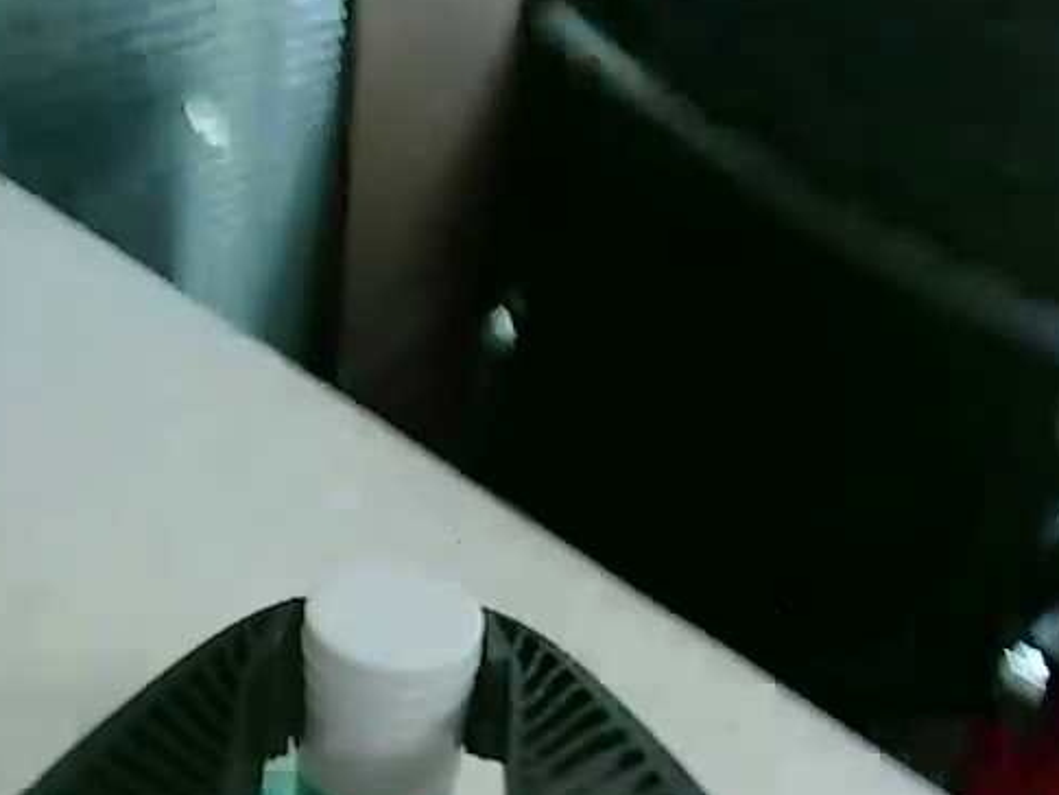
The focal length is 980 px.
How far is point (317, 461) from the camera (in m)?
0.532
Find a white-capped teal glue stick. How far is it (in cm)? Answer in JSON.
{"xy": [394, 638], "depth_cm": 12.5}
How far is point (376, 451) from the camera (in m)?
0.549
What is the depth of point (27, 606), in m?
0.431
